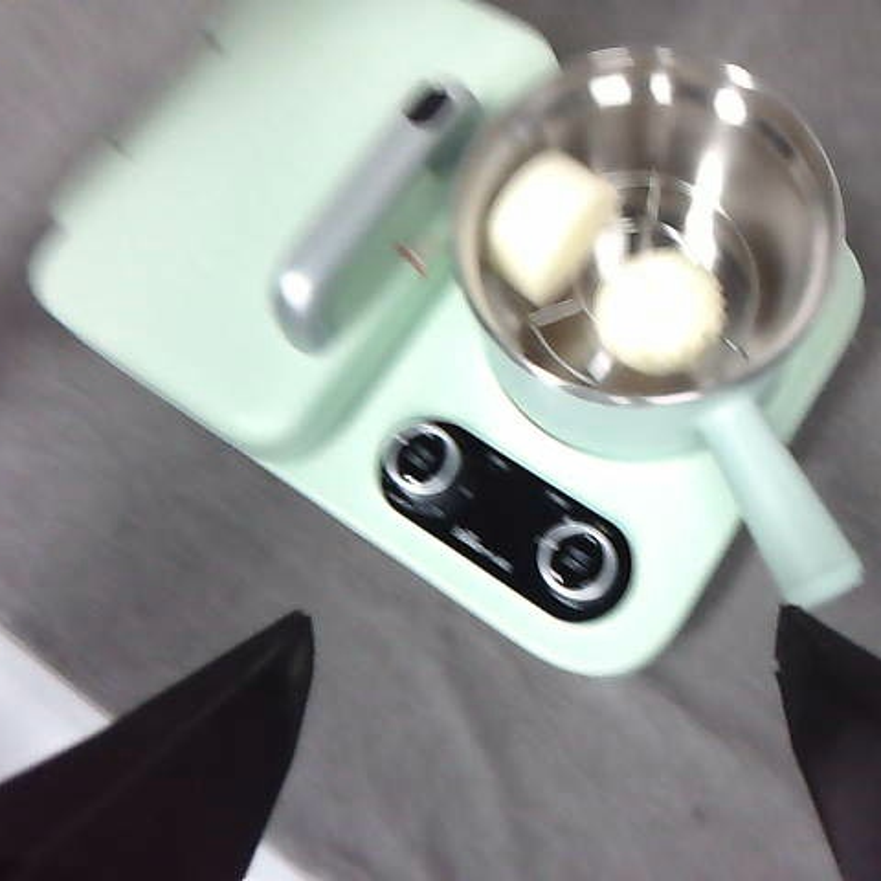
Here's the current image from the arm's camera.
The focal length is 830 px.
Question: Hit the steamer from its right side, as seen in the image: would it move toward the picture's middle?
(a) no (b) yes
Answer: b

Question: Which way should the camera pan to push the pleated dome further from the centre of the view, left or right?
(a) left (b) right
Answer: a

